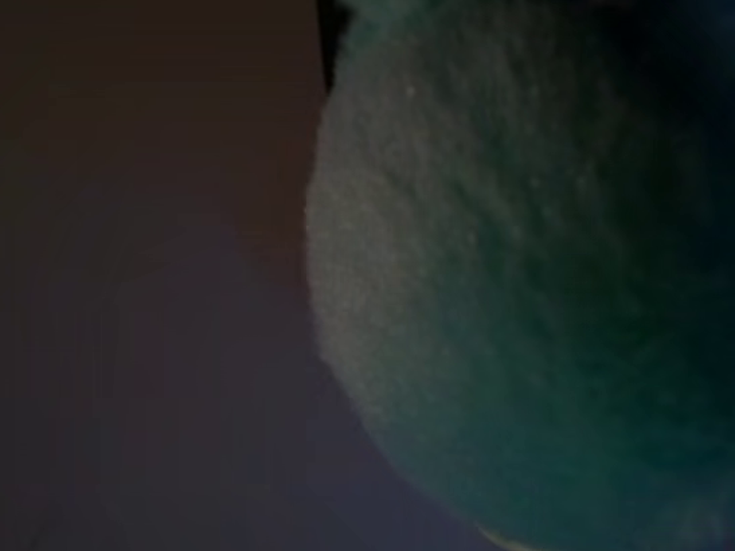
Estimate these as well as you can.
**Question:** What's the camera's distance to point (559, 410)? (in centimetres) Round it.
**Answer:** 8 cm or so.

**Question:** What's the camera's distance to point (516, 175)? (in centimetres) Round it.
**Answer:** 7 cm or so.

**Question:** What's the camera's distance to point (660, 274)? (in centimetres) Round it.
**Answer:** 7 cm or so.

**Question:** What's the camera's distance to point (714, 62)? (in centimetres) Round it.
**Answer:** 7 cm or so.

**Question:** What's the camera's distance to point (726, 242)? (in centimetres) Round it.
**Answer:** 7 cm or so.

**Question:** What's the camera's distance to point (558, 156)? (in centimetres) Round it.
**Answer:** 7 cm or so.

